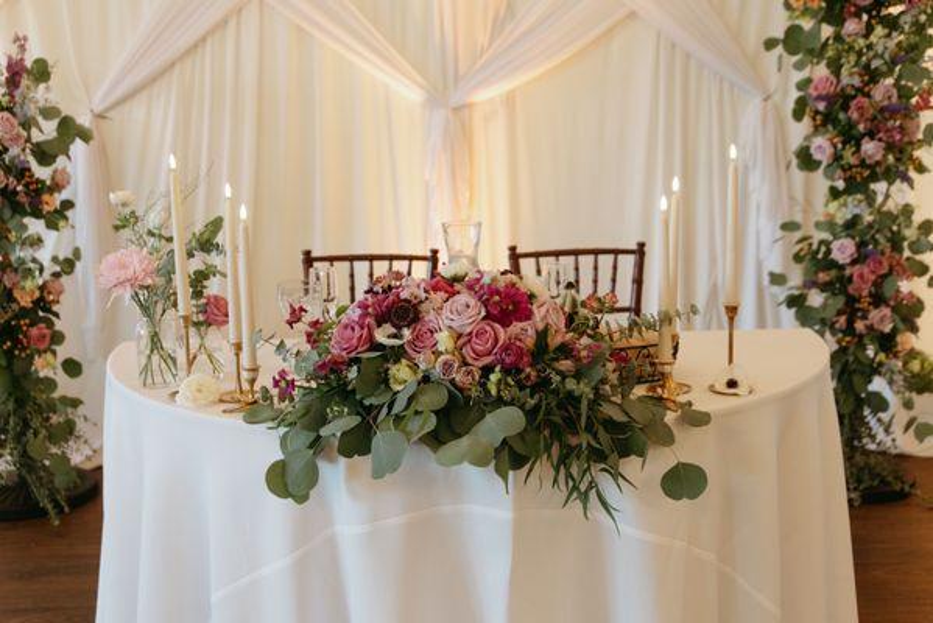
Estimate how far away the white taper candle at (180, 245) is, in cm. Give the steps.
Edge pixels: (173, 154), (184, 316)
Physical span ≈ 29.1 cm
Span in pixels = √((184 - 173)² + (316 - 154)²) = 162 px
Focal length ≈ 830 px
Distance = focal length × physical span / span in pixels = 830 × 29.1 / 162 = 149.1 cm
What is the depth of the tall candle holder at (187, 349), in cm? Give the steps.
Edge pixels: (185, 314), (189, 375)
Physical span ≈ 11.5 cm
Span in pixels = √((189 - 185)² + (375 - 314)²) = 61 px
Distance = focal length × physical span / span in pixels = 830 × 11.5 / 61 = 156.5 cm
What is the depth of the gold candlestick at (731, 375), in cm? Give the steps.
Edge pixels: (724, 305), (741, 396)
Physical span ≈ 16.5 cm
Span in pixels = √((741 - 724)² + (396 - 305)²) = 93 px
Distance = focal length × physical span / span in pixels = 830 × 16.5 / 93 = 147.3 cm
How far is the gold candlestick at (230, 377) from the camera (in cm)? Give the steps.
Edge pixels: (234, 341), (231, 404)
Physical span ≈ 11.3 cm
Span in pixels = √((234 - 231)² + (404 - 341)²) = 63 px
Distance = focal length × physical span / span in pixels = 830 × 11.3 / 63 = 148.9 cm
